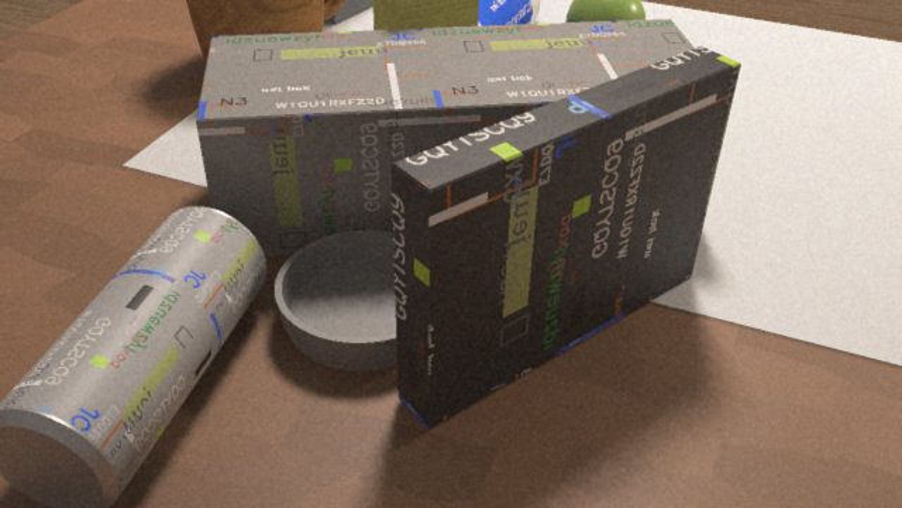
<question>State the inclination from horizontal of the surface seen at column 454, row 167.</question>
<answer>About 0°.</answer>
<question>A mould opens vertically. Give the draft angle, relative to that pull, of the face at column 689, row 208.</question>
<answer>About 0°.</answer>
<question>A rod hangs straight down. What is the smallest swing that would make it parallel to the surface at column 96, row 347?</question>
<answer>About 82°.</answer>
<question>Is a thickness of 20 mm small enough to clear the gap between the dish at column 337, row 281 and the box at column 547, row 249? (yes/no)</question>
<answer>No.</answer>
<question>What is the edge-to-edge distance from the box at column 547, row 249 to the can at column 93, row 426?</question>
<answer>About 75 mm.</answer>
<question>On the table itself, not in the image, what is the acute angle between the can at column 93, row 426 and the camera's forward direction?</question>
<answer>About 14°.</answer>
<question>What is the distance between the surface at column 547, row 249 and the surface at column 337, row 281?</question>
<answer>About 125 mm.</answer>
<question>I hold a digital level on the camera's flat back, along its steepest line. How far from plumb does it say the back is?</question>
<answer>About 38°.</answer>
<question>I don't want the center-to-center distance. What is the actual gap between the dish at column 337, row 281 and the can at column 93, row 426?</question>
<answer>About 5 mm.</answer>
